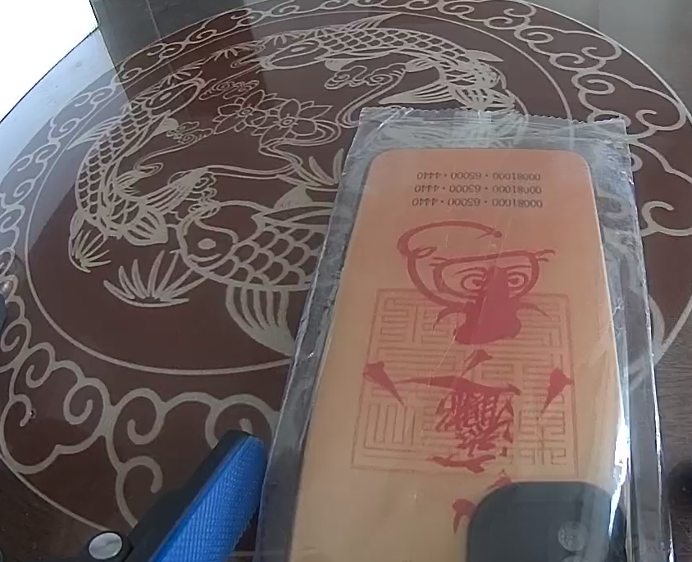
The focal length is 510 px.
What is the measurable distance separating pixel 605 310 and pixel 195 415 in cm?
10.9

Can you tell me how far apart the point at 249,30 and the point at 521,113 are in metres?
0.192

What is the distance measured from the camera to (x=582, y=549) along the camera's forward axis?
0.071 metres

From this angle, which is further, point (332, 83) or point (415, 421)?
point (332, 83)

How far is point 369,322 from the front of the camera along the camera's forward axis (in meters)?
0.110

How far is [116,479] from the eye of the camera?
12.6 centimetres

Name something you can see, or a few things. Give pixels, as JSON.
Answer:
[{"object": "clear plastic sleeve", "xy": [468, 427]}]

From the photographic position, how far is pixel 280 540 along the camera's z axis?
0.286 feet

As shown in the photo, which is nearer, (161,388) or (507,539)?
(507,539)

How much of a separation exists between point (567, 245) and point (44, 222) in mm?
224

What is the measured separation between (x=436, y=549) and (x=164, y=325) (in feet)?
0.366

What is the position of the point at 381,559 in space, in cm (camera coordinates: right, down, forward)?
(0.4, 4.8, 7.9)

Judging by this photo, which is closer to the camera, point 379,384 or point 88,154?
point 379,384

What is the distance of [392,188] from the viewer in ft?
0.452

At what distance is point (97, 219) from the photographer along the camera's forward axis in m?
0.200

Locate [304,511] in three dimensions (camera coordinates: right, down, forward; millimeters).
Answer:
(-10, 42, 87)

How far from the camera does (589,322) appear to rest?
0.322 ft

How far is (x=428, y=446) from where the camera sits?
9.0 centimetres
